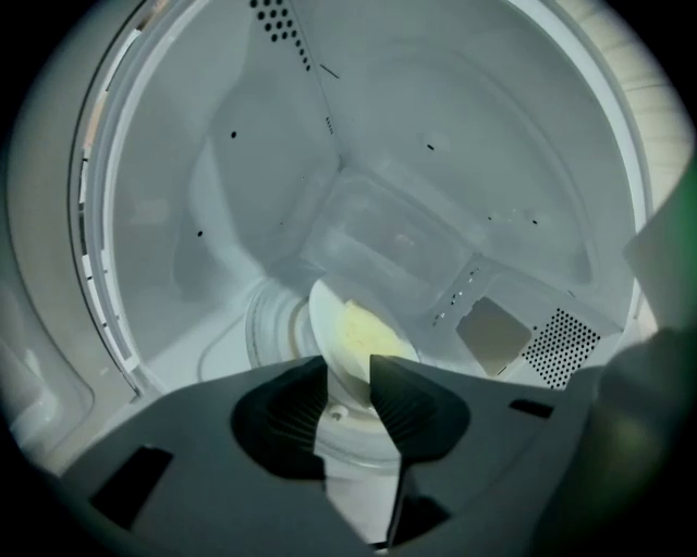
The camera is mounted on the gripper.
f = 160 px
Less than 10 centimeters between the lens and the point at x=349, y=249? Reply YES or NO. NO
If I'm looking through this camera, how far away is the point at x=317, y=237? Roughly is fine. 26 centimeters
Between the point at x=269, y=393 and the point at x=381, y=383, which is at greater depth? The point at x=381, y=383
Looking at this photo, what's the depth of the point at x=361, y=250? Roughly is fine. 27 centimeters
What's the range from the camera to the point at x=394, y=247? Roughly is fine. 26 centimeters
